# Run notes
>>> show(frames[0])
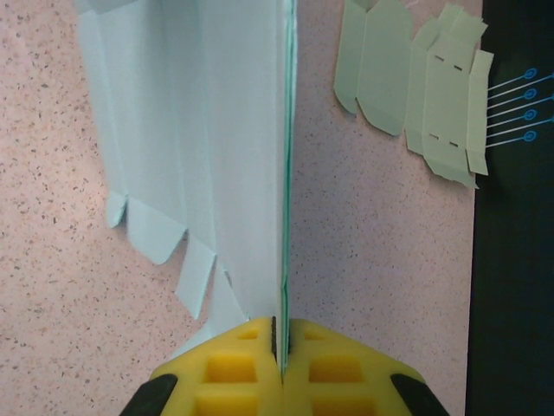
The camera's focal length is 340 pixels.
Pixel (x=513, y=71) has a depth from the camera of 58.1 cm.
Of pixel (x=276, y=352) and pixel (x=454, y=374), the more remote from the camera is pixel (x=454, y=374).
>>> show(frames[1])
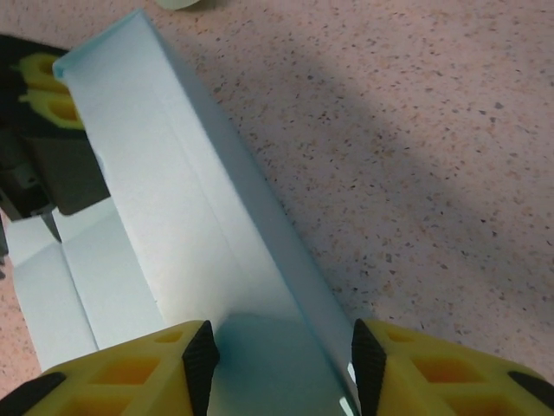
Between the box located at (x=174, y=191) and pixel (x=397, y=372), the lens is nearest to pixel (x=397, y=372).
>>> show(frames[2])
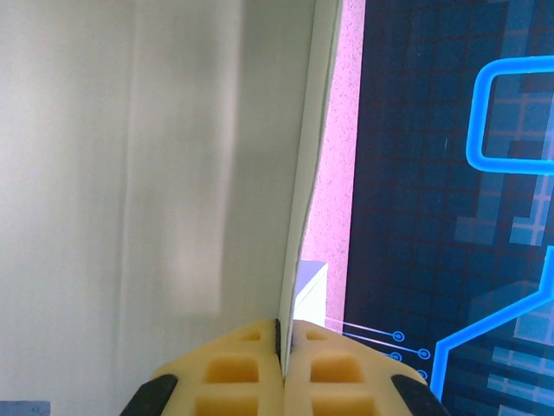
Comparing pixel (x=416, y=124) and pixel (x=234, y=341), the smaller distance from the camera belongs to pixel (x=234, y=341).
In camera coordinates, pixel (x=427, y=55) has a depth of 42.8 cm.
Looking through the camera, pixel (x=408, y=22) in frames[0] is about 54.8 cm away.
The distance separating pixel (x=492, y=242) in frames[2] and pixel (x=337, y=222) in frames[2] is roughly 20.5 cm.
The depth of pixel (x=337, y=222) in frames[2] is 44.4 cm.
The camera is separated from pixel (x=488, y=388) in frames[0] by 51.9 cm.
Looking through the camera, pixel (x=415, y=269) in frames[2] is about 48.8 cm away.
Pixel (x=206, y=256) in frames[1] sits 10.3 cm from the camera.
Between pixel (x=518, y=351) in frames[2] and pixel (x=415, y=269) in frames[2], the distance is 16.6 cm.
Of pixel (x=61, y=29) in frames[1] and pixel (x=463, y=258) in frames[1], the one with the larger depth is pixel (x=61, y=29) in frames[1].
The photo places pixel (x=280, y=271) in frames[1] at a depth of 9.8 cm.
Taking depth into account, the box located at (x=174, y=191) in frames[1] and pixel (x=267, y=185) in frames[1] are 10.2 cm apart.
